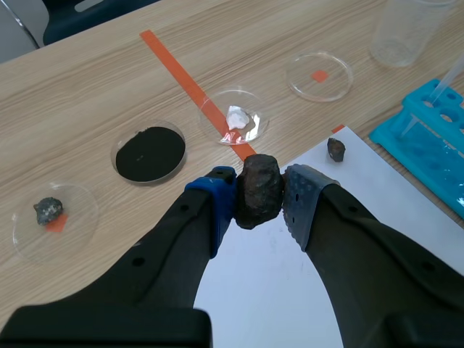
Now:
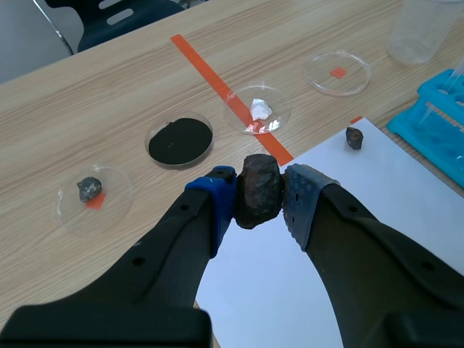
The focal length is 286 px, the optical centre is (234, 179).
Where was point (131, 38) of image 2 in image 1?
[96, 34]
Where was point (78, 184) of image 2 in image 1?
[35, 206]
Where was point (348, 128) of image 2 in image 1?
[329, 139]
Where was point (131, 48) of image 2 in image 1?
[96, 45]
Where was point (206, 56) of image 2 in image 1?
[179, 55]
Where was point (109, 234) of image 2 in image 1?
[72, 261]
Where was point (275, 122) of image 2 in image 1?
[253, 131]
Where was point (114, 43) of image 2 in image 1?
[77, 39]
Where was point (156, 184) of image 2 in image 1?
[124, 203]
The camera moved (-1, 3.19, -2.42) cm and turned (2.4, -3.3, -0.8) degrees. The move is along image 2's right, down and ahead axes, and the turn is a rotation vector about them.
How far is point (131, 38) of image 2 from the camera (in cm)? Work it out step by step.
In image 1: (96, 34)
Lens distortion: small
Without the rotation = (96, 34) rotated by (-2.4, 3.3, 0.8) degrees = (120, 50)
Disparity in y = 50 - 38 = 12 px
Pixels from centre = 50 - 179 = -129 px
Depth = (focal length * move down - pixels from centre * move ahead) / disparity = (286 * 3.19 - (-129) * (-2.42)) / 12 = (912.34 - 312.18) / 12 = 600.16 / 12 = 50.0 cm
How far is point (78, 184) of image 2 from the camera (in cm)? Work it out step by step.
In image 1: (35, 206)
Lens distortion: small
Without the rotation = (35, 206) rotated by (-2.4, 3.3, 0.8) degrees = (57, 214)
Disparity in y = 214 - 184 = 30 px
Pixels from centre = 214 - 179 = 35 px
Depth = (focal length * move down - pixels from centre * move ahead) / disparity = (286 * 3.19 - 35 * (-2.42)) / 30 = (912.34 - (-84.7)) / 30 = 997.04 / 30 = 33.2 cm
